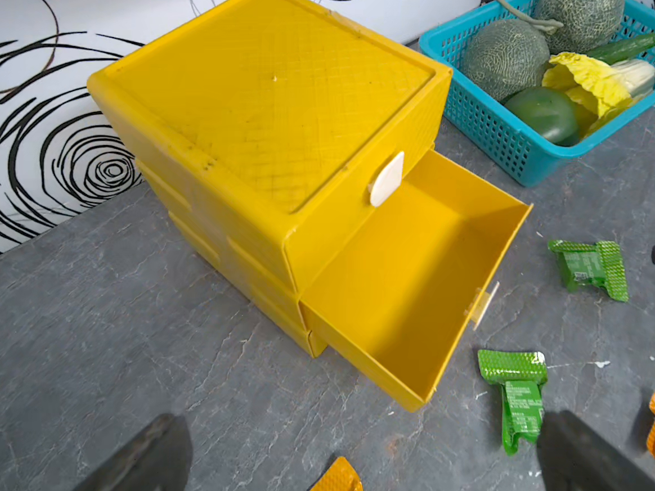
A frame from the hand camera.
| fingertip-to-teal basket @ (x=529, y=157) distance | 434 mm |
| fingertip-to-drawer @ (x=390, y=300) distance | 249 mm |
